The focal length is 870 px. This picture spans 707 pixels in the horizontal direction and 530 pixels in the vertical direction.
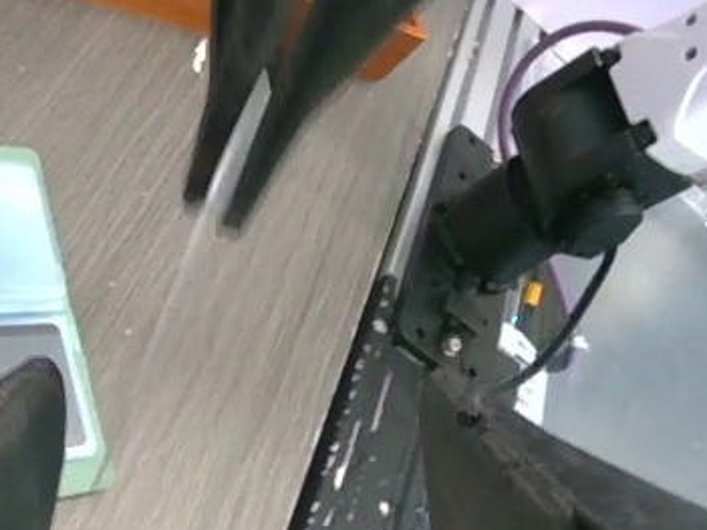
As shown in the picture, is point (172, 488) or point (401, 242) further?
point (401, 242)

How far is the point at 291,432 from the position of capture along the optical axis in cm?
41.3

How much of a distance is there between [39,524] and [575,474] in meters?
0.076

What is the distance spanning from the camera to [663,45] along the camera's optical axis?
1.450 feet

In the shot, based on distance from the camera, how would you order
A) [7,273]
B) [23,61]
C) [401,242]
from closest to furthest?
1. [7,273]
2. [23,61]
3. [401,242]

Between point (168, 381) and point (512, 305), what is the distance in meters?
0.259

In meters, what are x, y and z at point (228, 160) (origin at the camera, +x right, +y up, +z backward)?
(-0.023, 0.019, -0.159)

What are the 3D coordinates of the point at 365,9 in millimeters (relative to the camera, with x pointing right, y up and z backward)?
(2, 43, -147)

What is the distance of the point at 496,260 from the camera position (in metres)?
0.523

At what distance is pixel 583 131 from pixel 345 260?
0.464 ft

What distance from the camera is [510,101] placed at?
0.681 meters

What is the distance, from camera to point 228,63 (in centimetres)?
15.1

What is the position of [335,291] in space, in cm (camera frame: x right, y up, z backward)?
(-1.1, -1.4, -47.6)

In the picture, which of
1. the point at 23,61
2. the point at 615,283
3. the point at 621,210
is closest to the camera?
the point at 23,61

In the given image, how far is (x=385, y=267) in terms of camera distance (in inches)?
20.32

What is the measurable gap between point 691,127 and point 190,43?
26.6 centimetres

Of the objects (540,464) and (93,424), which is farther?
(93,424)

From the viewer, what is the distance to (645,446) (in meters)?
0.591

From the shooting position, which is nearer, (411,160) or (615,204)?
(615,204)

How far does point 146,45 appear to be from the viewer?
0.469 meters

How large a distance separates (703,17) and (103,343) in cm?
31.8

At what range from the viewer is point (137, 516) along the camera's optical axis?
0.344 m
